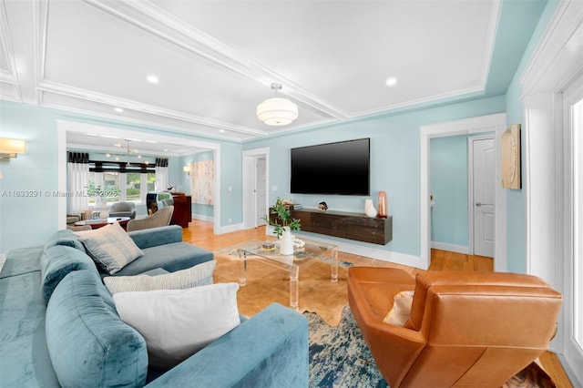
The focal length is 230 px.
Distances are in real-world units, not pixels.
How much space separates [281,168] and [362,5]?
12.5ft

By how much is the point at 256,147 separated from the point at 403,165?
11.6 feet

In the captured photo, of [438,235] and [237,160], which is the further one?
[237,160]

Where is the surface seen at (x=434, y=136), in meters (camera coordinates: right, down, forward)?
(2.09, -0.85, 3.37)

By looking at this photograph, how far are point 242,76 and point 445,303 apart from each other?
97.7 inches

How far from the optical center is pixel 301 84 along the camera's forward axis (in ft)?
8.93

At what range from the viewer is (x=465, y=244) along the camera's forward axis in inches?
156

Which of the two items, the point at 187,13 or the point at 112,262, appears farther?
the point at 112,262

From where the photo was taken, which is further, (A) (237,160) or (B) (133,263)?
(A) (237,160)

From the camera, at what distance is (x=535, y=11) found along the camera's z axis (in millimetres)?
1432

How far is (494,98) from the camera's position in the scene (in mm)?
2818

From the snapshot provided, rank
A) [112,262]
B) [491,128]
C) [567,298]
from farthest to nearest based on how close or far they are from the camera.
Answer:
[491,128] > [112,262] > [567,298]

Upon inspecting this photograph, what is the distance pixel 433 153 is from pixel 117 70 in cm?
481

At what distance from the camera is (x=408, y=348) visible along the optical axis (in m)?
1.04

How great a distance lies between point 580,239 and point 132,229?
5207 mm

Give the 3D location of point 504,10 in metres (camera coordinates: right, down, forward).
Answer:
(1.34, -1.16, 1.45)

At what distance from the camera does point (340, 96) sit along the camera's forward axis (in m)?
3.07

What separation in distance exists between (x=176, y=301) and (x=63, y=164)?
400 cm

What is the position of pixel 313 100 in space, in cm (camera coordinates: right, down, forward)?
(30, -125, 308)

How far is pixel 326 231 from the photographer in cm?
405

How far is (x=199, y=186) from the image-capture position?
297 inches

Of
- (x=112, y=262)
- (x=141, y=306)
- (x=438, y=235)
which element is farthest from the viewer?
(x=438, y=235)

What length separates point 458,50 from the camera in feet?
6.73
